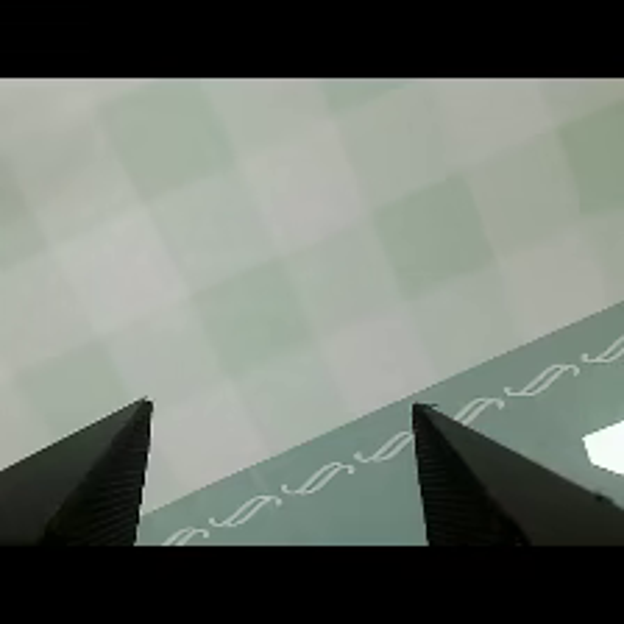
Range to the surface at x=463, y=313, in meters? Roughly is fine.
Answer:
0.27 m
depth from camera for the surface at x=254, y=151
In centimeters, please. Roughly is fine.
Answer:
25 cm
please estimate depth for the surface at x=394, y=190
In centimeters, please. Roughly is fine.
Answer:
26 cm
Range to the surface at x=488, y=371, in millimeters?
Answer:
282 mm
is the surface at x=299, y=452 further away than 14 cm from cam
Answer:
Yep
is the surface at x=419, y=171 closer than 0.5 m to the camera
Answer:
Yep
